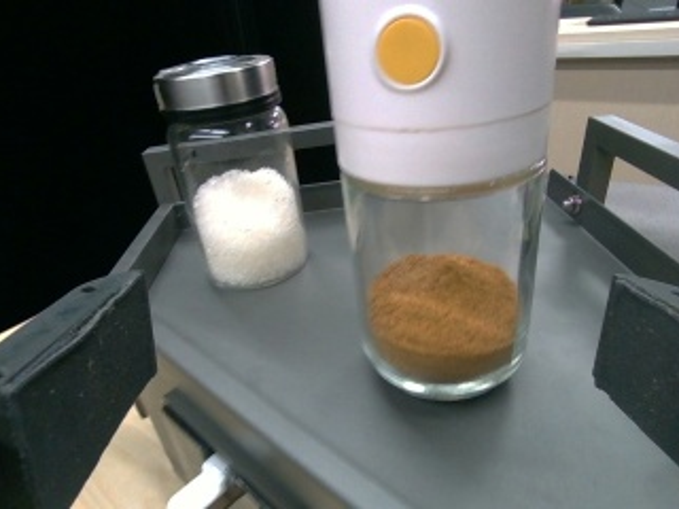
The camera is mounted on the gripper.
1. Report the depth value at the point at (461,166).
It's roughly 5.7 in from the lens.
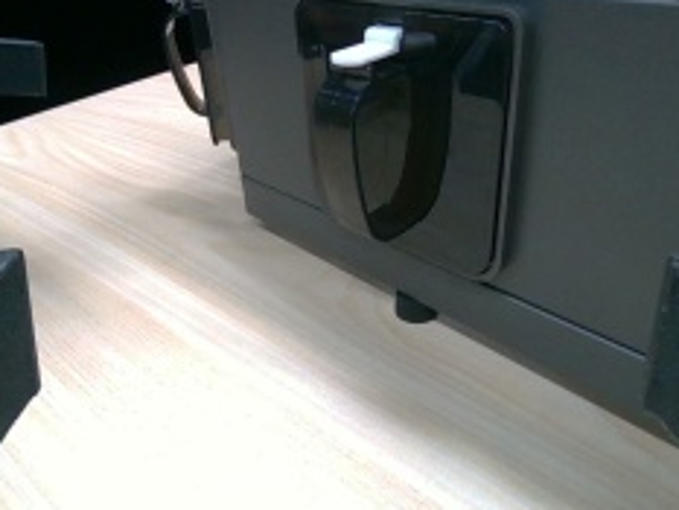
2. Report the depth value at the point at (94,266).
It's roughly 10.8 in from the lens.
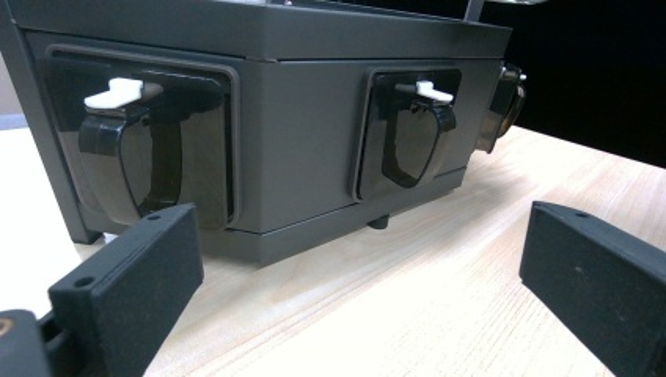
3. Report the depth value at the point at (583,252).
It's roughly 3.0 in from the lens.
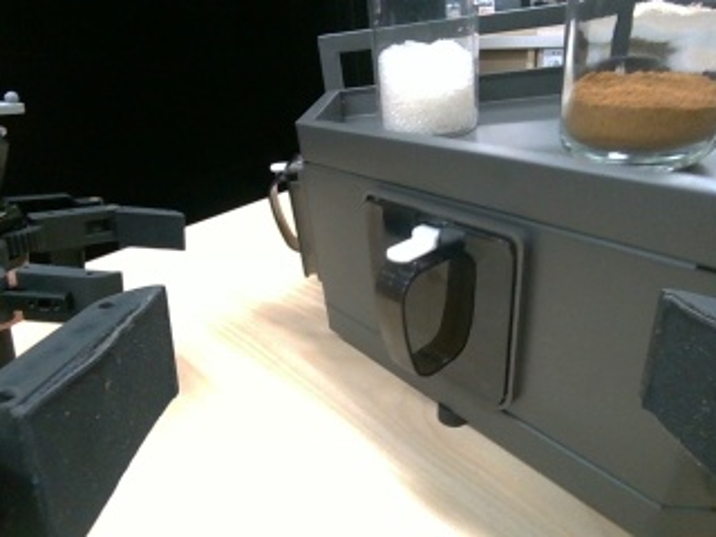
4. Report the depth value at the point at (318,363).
It's roughly 11.3 in from the lens.
